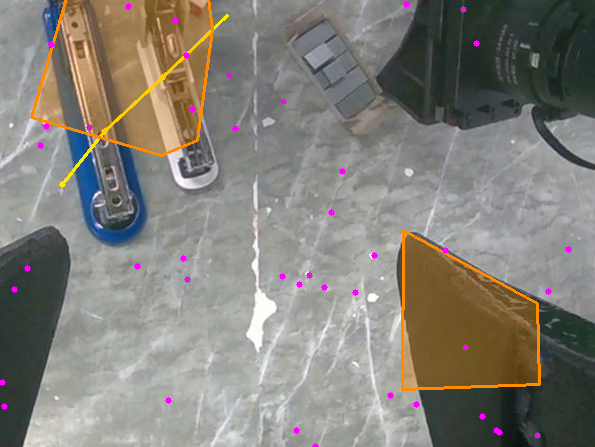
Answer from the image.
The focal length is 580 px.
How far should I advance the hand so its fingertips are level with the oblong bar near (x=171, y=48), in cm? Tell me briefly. Approx. 19.4cm.
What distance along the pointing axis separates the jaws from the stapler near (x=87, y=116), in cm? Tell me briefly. Still 16.0cm.
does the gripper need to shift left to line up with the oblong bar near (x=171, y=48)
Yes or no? Yes
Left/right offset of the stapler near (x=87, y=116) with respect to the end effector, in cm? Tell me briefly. Should be 9.2cm to the left.
